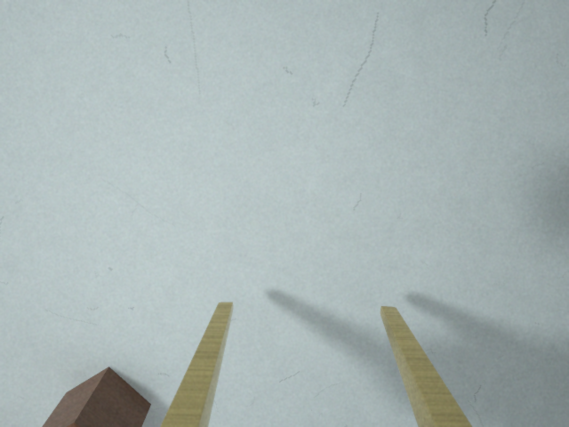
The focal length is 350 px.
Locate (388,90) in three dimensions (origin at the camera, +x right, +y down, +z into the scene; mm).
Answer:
(41, -48, 136)

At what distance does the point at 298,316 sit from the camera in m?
0.17

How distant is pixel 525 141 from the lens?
142 millimetres

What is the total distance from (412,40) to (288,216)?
8.5 centimetres

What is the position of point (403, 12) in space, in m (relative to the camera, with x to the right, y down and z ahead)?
(0.043, -0.073, 0.126)

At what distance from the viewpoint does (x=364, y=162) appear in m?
0.15

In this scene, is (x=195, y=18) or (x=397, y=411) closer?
(x=195, y=18)

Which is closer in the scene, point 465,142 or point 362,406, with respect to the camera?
point 465,142

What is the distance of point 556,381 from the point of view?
0.620 feet

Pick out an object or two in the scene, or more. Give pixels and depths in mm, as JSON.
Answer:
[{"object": "block", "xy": [100, 404], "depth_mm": 172}]

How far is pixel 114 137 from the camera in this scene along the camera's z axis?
5.64 inches

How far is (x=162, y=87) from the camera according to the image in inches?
5.35

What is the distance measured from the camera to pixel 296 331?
0.585 ft

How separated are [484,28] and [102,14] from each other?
141 mm

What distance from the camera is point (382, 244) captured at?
16.0cm

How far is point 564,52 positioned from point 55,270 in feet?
0.77

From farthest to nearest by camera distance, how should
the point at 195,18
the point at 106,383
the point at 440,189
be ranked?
the point at 106,383
the point at 440,189
the point at 195,18

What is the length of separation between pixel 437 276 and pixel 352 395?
0.279 feet
